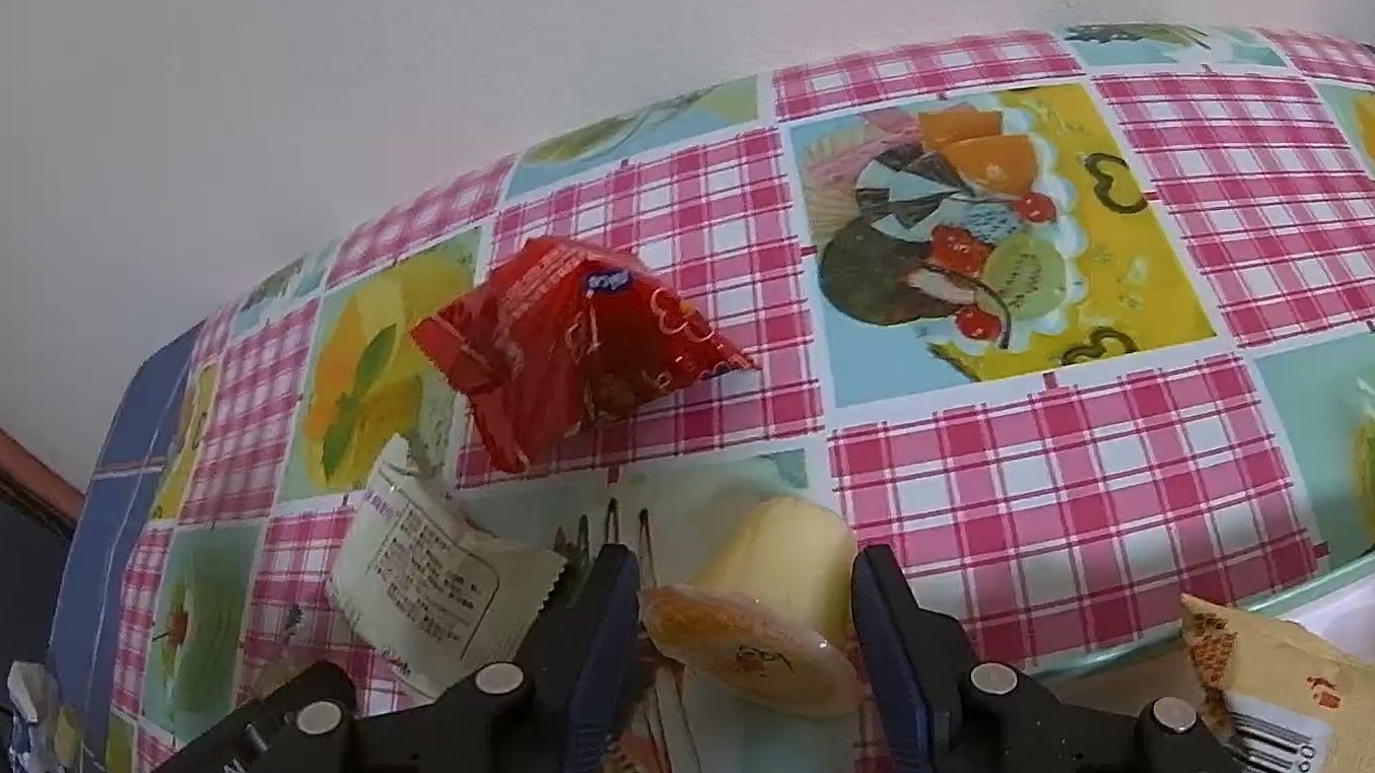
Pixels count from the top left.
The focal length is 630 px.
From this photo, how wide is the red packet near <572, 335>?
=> In reality, the red packet near <572, 335> is 5.9 cm wide.
